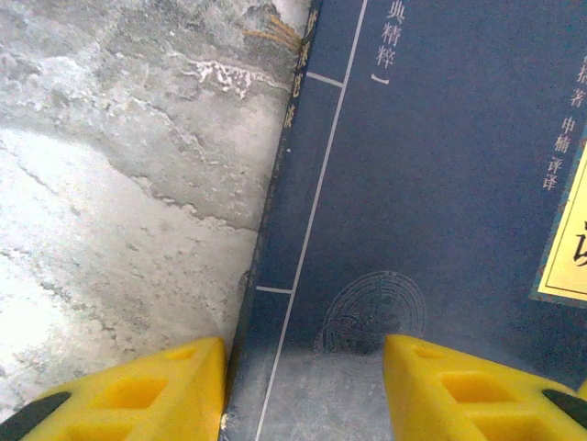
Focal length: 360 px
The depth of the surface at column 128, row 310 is 3.3 inches.
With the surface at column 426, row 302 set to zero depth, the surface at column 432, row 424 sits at -1.5 inches.
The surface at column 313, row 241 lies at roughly 3.4 inches from the camera.
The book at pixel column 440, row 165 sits 3.6 inches from the camera.
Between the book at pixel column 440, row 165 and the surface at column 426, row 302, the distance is 1.5 inches.
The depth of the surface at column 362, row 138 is 3.3 inches.
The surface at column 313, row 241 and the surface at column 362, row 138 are 1.1 inches apart.
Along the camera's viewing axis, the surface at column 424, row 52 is 3.3 inches out.
